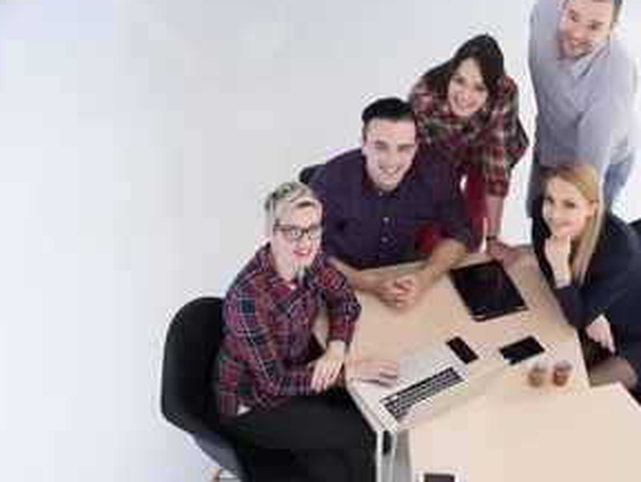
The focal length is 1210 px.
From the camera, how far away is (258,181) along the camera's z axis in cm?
599

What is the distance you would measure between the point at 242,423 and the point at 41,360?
1441 mm

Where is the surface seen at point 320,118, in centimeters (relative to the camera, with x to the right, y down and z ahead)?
(0, -64, 637)

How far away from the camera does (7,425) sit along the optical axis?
15.7 ft

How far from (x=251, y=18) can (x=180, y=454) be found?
128 inches

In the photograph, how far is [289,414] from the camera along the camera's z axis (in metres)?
3.93

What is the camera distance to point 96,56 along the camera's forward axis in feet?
22.4

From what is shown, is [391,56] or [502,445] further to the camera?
[391,56]

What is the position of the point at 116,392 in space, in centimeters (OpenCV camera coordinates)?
(-83, 61, 491)

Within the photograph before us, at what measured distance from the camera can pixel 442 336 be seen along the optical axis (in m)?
4.04

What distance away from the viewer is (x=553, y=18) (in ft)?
14.8

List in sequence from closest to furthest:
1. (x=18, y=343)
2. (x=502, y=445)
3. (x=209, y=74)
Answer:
(x=502, y=445)
(x=18, y=343)
(x=209, y=74)

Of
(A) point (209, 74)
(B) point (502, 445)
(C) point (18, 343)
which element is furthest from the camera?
(A) point (209, 74)

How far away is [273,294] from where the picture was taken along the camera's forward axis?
3.75m

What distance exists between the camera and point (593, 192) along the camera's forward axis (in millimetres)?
3941

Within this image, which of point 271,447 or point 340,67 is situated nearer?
point 271,447

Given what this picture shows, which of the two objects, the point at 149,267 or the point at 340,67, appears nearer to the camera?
the point at 149,267

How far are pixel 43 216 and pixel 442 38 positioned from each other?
2552mm

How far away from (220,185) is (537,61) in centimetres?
198

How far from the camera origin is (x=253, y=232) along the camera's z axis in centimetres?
568

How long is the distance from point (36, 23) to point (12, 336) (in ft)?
8.50

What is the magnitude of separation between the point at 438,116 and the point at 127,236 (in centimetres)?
187

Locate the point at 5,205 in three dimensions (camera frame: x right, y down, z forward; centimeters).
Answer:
(-152, -17, 583)
